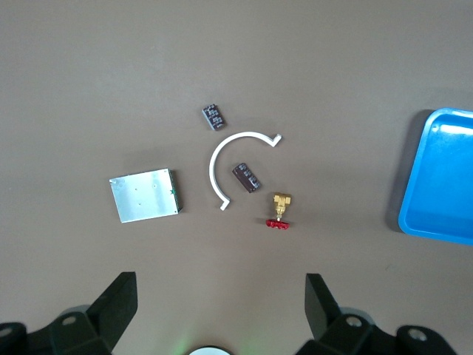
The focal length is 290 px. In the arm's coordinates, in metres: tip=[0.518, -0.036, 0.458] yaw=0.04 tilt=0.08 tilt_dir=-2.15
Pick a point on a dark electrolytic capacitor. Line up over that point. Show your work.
Dark electrolytic capacitor: at (244, 174)
Spot straight below the gripper: (244, 177)
Error right in the image ≈ 0.000 m
Error up in the image ≈ 0.007 m
Image right, in the arm's axes = (cos(yaw), sin(yaw)) = (cos(0.04), sin(0.04)) = (0.999, 0.040)
Image up, in the arm's axes = (-sin(yaw), cos(yaw)) = (-0.040, 0.999)
Move = error right × image right + error up × image up = 0.000 × (0.999, 0.040) + 0.007 × (-0.040, 0.999) = (0.000, 0.007) m
New position = tip + move = (0.518, -0.036) + (0.000, 0.007) = (0.518, -0.029) m
Distance to move = √(0.000² + 0.007²) = 0.007 m
Lined up before moving (within 0.02 m)? 0.007 < 0.02, so yes
